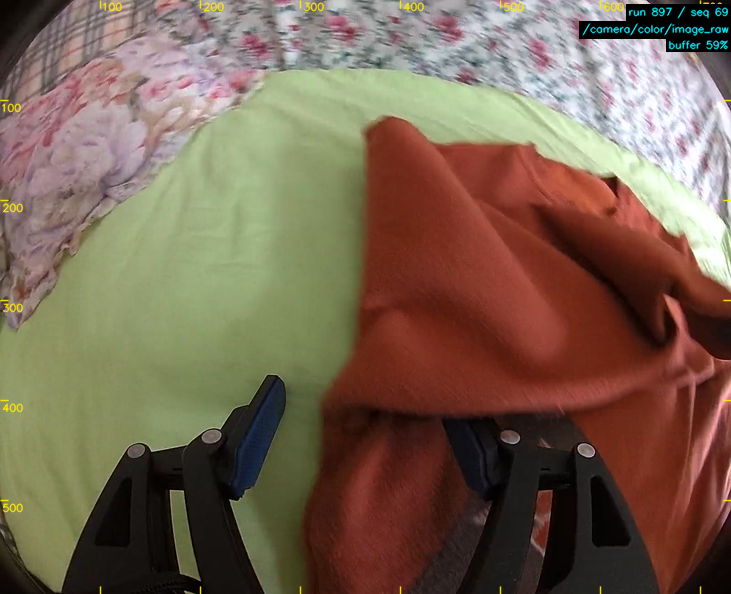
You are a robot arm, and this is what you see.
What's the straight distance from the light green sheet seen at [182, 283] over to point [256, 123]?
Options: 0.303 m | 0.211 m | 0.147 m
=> 0.211 m
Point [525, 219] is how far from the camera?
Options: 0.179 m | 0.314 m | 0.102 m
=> 0.179 m
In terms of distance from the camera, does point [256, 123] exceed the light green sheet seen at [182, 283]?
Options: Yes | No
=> Yes
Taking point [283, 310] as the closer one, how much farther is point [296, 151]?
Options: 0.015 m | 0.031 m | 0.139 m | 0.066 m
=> 0.066 m
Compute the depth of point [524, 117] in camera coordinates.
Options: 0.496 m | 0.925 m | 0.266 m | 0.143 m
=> 0.266 m
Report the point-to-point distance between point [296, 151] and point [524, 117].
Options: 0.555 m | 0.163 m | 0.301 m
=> 0.301 m
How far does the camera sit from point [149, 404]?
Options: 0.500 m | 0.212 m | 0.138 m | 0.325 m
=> 0.138 m
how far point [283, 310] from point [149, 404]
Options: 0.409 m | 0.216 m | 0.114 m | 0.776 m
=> 0.114 m
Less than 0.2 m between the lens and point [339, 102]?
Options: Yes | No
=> No
